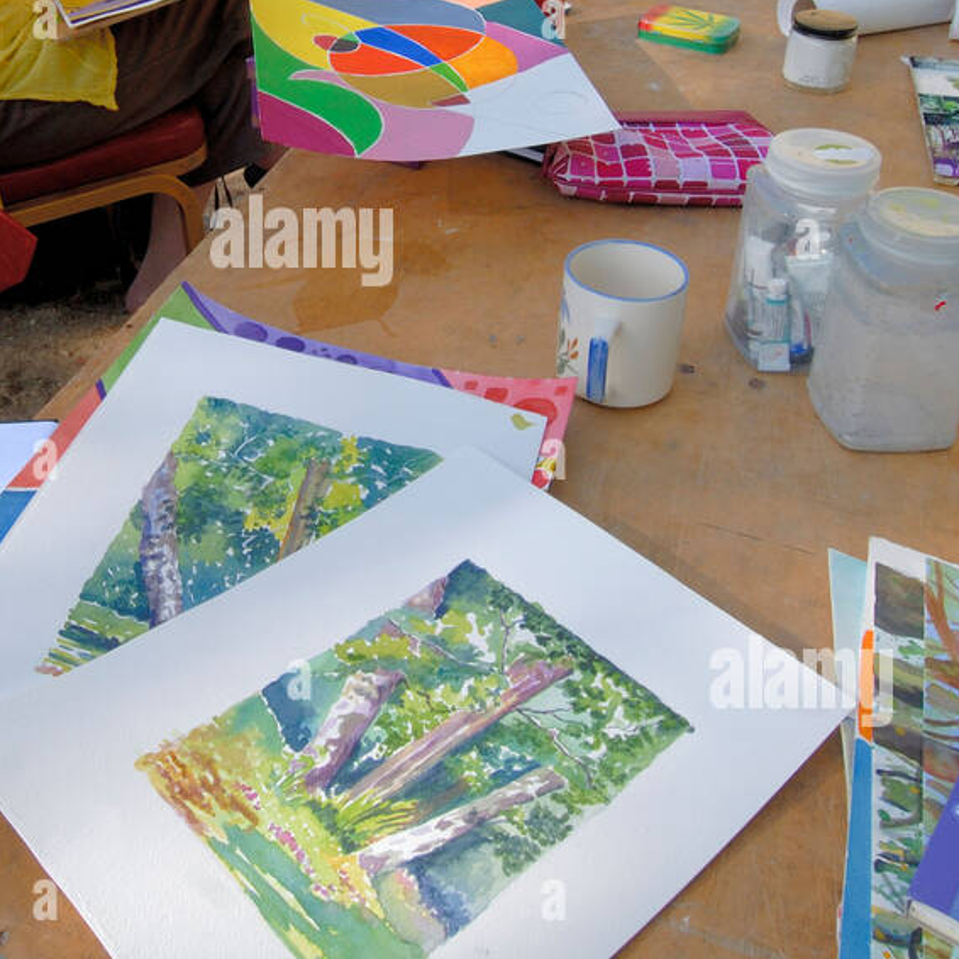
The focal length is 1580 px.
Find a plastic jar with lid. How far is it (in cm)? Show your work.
Pixel: (903, 321)
Endpoints: (875, 451), (931, 188)
Span in pixels = sqrt((931 - 875)^2 + (451 - 188)^2) = 269 px
Physical span ≈ 15.0 cm
Depth = focal length * physical span / span in pixels = 1580 * 15.0 / 269 = 88.1 cm
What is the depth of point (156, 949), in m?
0.68
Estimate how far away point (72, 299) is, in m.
2.17
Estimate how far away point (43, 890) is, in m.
0.71
